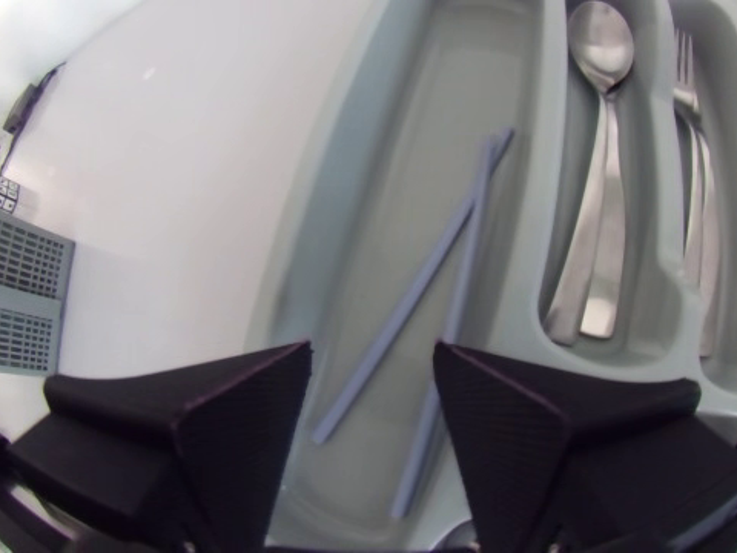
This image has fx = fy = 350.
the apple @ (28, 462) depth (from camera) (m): not in this picture
direct distance the spot at pixel (406, 354)–the spot at pixel (126, 59) (m): 0.526
